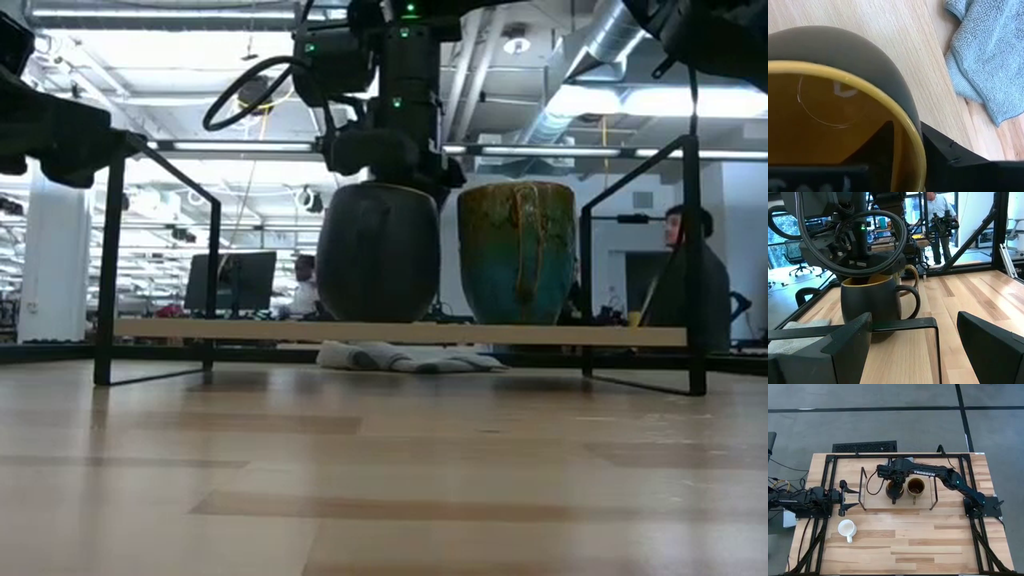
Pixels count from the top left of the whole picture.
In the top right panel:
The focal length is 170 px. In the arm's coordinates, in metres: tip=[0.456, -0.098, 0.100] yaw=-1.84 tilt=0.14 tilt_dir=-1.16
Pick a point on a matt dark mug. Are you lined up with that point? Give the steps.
Matt dark mug: pixel (848, 58)
Going straight down, the gripper lands at: (902, 125)
Error right in the image ≈ -0.028 m
Error up in the image ≈ 0.043 m
Image right, in the arm's axes = (cos(yaw), sin(yaw)) = (cos(-1.84), sin(-1.84)) = (-0.266, -0.964)
Image up, in the arm's axes = (-sin(yaw), cos(yaw)) = (0.964, -0.266)
Move = error right × image right + error up × image up = -0.028 × (-0.266, -0.964) + 0.043 × (0.964, -0.266) = (0.049, 0.016) m
Target = tip + move = (0.456, -0.098) + (0.049, 0.016) = (0.505, -0.082) m
Distance to move = √(0.049² + 0.016²) = 0.052 m
Lined up (within 0.02 m)? 0.052 ≥ 0.02, so no
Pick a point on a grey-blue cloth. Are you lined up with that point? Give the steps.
Grey-blue cloth: pixel (1004, 53)
Going straight down, the gripper lands at: (902, 125)
Error right in the image ≈ 0.152 m
Error up in the image ≈ 0.042 m
Image right, in the arm's axes = (cos(yaw), sin(yaw)) = (cos(-1.84), sin(-1.84)) = (-0.266, -0.964)
Image up, in the arm's axes = (-sin(yaw), cos(yaw)) = (0.964, -0.266)
Move = error right × image right + error up × image up = 0.152 × (-0.266, -0.964) + 0.042 × (0.964, -0.266) = (0.000, -0.158) m
Target = tip + move = (0.456, -0.098) + (0.000, -0.158) = (0.456, -0.256) m
Distance to move = √(0.000² + (-0.158)²) = 0.158 m
Lined up (within 0.02 m)? 0.158 ≥ 0.02, so no
